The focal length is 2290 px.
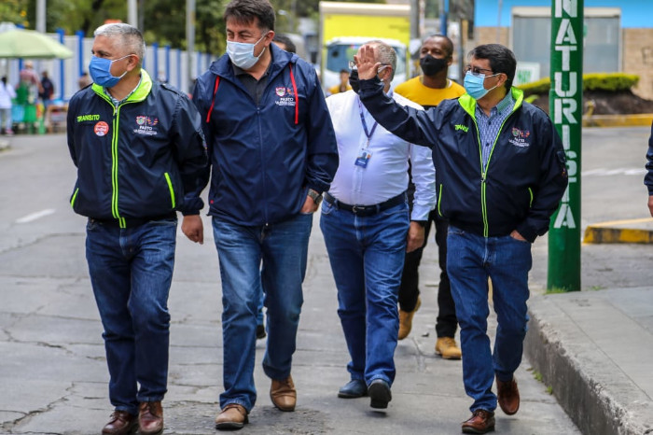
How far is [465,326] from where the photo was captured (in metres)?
11.5

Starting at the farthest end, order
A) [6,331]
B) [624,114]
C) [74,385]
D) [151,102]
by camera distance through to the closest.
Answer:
[624,114] > [6,331] > [74,385] > [151,102]

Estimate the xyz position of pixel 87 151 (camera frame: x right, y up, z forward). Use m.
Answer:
(-1.10, 0.30, 10.51)

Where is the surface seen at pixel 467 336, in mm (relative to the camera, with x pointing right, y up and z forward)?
(707, -595, 11452)

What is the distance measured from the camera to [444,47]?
14.8m

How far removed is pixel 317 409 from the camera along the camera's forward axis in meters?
12.0

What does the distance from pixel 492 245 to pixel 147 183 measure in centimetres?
186

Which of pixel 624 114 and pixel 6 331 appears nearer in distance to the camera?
pixel 6 331

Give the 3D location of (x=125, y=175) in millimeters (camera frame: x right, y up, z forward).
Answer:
(-913, 193, 10402)

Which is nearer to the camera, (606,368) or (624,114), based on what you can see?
(606,368)

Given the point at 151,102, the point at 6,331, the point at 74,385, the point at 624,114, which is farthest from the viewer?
the point at 624,114

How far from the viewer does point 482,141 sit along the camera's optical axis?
36.7 ft

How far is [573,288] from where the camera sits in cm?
1695

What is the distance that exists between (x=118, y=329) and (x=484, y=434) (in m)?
1.94

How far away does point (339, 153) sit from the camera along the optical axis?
40.3ft

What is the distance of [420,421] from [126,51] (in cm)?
260

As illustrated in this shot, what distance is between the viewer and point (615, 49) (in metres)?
66.4

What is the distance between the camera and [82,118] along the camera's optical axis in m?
10.5

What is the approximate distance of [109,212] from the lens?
1039cm

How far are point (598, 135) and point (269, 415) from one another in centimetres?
3798

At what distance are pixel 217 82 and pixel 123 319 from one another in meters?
1.25

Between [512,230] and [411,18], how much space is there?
51.9 meters

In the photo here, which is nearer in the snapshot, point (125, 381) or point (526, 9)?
point (125, 381)
